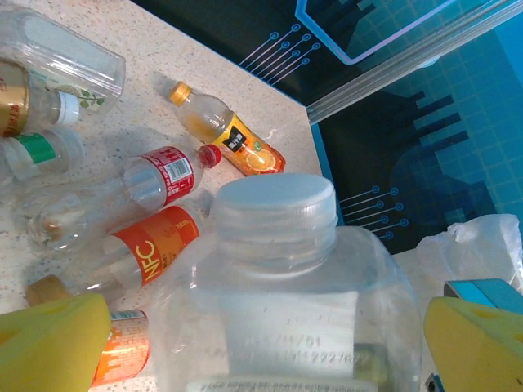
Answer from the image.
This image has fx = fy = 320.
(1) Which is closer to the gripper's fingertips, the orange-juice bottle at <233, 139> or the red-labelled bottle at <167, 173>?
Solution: the red-labelled bottle
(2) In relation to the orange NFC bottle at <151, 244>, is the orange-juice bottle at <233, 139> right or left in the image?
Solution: right
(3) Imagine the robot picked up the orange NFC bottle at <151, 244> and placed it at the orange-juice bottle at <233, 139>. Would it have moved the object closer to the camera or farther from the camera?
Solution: farther
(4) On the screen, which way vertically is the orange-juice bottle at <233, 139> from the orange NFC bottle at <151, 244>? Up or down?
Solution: up
